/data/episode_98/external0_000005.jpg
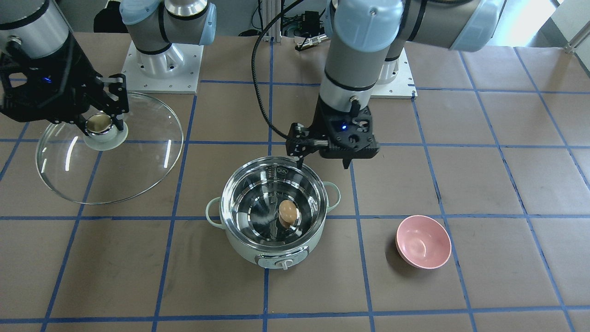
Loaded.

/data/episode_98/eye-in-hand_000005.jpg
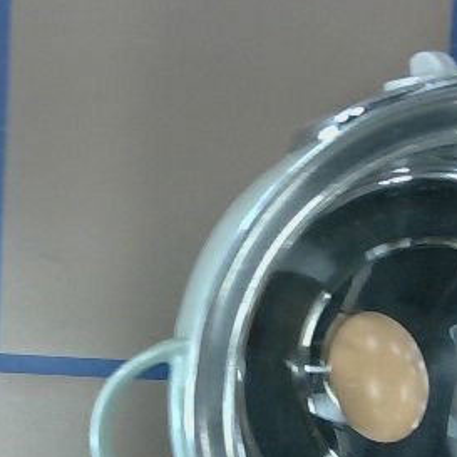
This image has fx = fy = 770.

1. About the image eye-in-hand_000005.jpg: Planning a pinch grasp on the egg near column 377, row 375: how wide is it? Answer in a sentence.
To fit around the egg near column 377, row 375, the fingers should spread 4.3 centimetres.
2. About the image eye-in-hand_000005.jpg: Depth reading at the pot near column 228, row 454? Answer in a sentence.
The z-distance from the camera to the pot near column 228, row 454 is 27.7 centimetres.
